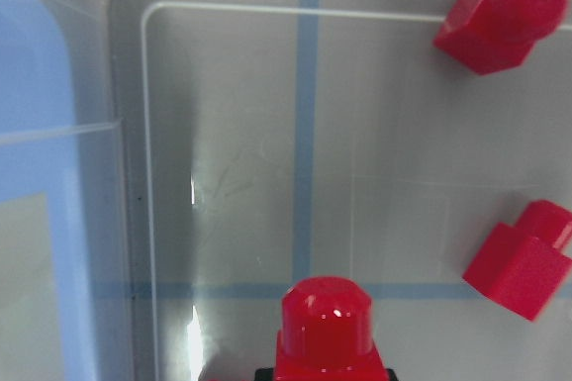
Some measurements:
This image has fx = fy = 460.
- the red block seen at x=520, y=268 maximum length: 5.7 centimetres
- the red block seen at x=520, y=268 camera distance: 22.2 centimetres
